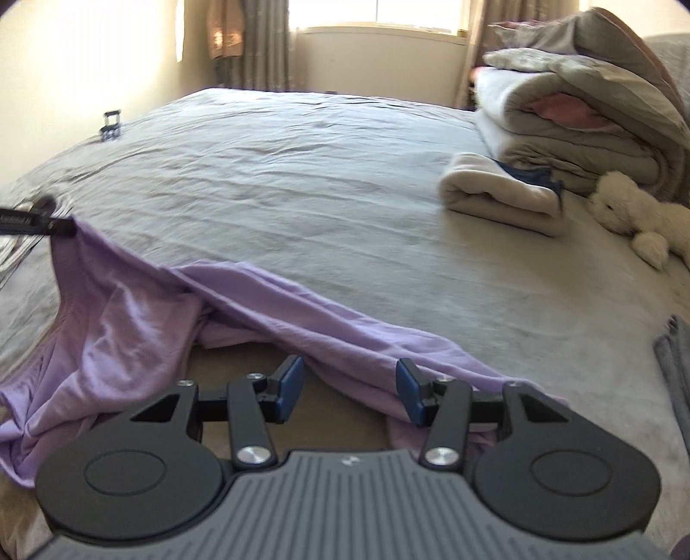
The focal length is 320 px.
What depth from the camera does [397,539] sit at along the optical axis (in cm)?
3.7

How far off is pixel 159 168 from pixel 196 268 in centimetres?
44.3

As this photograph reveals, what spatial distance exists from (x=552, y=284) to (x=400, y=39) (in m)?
2.313

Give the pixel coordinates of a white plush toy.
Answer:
(634,216)

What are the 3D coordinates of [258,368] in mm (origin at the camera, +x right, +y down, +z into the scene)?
(-61, 55, 207)

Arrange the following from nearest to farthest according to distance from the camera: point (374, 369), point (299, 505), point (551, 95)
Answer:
point (299, 505) < point (374, 369) < point (551, 95)

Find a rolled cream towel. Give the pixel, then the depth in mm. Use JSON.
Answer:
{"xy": [500, 194], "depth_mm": 369}

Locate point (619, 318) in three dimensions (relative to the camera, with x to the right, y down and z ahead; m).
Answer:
(0.299, 0.035, 0.259)

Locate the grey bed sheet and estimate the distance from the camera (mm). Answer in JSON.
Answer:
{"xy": [302, 181], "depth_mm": 460}

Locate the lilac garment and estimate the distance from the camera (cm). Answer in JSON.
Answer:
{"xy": [142, 319], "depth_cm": 19.6}

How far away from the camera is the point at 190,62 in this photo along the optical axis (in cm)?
181.4

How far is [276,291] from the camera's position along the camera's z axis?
8.70 inches

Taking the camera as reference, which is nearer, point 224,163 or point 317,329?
point 317,329

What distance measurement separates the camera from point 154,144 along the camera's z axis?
673 mm

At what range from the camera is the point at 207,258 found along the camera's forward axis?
305 mm

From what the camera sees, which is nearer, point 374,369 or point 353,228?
point 374,369

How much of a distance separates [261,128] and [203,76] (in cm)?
204.6

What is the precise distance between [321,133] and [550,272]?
1.929ft

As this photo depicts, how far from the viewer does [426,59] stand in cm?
181.5

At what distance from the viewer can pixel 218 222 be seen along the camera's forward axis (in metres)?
0.361

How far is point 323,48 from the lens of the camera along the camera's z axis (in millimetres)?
1940
